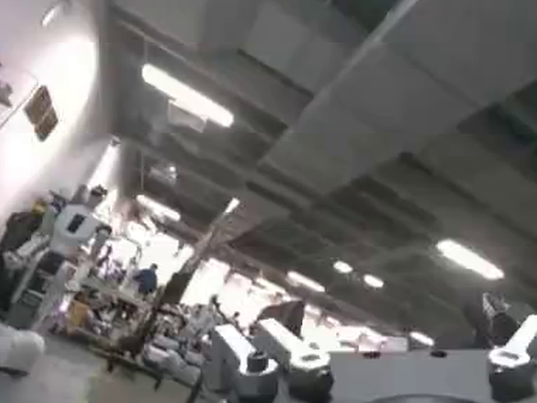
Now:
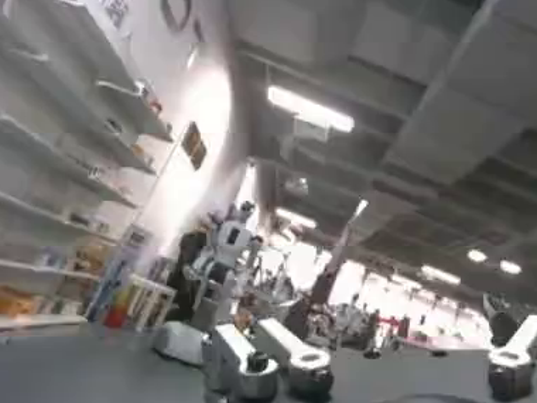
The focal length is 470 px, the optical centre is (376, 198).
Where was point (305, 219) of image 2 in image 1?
[170, 210]
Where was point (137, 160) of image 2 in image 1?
out of view
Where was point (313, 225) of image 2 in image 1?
[177, 217]
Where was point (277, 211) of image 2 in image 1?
[138, 197]
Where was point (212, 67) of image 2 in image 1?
[76, 29]
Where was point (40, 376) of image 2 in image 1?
out of view
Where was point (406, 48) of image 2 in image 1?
[297, 54]
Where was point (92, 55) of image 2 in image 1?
out of view
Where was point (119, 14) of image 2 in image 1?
out of view
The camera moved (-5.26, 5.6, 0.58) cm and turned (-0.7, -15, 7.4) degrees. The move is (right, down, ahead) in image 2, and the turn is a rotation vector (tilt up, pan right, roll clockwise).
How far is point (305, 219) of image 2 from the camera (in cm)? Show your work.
In image 1: (170, 210)
Lens distortion: small
Without the rotation = (170, 210) rotated by (0.7, 15, -7.4) degrees = (307, 220)
Parallax in x = 307 - 305 = 2 px, too small to triangulate
Depth: about 1036.3 cm
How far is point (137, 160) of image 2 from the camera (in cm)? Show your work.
In image 1: out of view, so can't triangulate
Depth: about 418.5 cm
